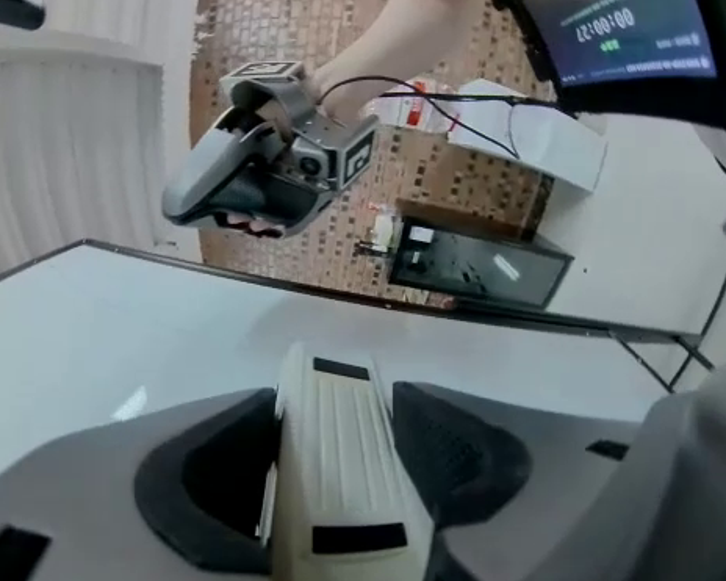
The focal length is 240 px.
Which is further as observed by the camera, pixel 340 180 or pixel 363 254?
pixel 363 254

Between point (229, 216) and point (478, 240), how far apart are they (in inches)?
50.41

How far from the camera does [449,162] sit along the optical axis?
140.2 cm

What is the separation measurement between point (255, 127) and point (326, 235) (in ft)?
5.225

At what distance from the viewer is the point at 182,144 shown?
1.267m

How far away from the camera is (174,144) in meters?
1.260

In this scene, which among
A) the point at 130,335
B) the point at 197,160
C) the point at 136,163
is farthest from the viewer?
the point at 136,163

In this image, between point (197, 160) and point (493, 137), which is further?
point (493, 137)

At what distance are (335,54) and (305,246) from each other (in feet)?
4.417

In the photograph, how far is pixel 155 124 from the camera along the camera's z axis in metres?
1.253

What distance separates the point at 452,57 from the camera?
103.8cm

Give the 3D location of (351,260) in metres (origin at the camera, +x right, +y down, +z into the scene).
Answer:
(-0.089, -0.230, 1.812)

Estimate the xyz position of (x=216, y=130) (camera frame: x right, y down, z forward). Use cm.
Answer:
(-10.3, -11.4, 12.7)

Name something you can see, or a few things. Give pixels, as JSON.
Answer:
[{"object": "board", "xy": [69, 343]}, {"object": "eraser", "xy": [337, 476]}]

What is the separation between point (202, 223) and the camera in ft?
0.492

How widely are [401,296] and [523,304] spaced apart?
36.41 inches

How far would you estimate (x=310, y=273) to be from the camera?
6.214 ft

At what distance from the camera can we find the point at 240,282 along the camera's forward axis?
0.256 m
